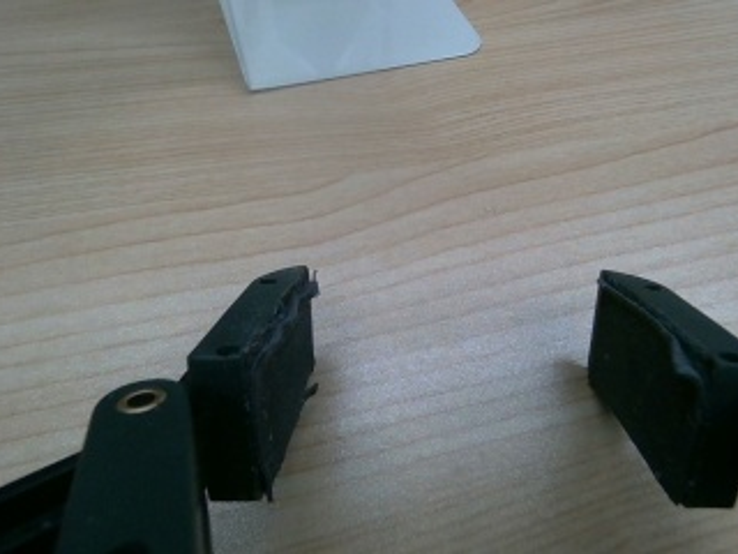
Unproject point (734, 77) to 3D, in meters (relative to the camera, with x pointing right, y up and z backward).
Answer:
(0.125, 0.069, -0.162)

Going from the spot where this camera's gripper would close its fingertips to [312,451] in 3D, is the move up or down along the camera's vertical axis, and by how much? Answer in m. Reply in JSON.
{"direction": "down", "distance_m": 0.027}

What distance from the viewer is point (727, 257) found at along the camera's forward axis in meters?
0.120

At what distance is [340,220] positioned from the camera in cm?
13.3

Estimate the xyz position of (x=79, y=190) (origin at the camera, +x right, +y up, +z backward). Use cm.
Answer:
(-8.0, 2.4, -14.4)

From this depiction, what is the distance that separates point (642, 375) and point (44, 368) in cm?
11.9

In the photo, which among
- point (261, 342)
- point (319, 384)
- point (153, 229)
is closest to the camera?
point (261, 342)

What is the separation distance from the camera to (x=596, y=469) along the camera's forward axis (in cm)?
9.4

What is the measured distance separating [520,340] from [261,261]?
6.5 cm

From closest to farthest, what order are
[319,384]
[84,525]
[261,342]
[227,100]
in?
1. [84,525]
2. [261,342]
3. [319,384]
4. [227,100]

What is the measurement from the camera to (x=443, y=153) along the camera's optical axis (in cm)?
14.6

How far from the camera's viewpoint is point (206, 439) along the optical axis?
69mm

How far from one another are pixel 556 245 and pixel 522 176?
26 mm

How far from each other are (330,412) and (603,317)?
2.21 inches

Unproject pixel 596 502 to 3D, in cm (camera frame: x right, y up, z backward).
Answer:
(4.2, -4.2, -9.0)

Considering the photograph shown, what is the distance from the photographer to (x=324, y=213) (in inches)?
5.31

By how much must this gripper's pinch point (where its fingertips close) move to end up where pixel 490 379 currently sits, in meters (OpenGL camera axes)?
(0.008, -0.014, 0.007)

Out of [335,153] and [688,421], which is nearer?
[688,421]

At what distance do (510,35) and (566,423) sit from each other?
0.477 feet

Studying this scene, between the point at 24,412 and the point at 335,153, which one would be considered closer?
the point at 24,412

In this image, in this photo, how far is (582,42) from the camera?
17.7 centimetres

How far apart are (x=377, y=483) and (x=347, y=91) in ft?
0.403

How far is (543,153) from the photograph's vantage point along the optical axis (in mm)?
145

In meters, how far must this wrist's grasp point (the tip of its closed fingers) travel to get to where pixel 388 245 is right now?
0.025

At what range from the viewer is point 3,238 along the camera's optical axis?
0.443 ft

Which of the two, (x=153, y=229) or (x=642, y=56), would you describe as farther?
(x=642, y=56)

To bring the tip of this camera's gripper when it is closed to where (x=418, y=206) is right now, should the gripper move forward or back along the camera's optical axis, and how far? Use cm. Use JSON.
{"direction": "forward", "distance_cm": 2.2}
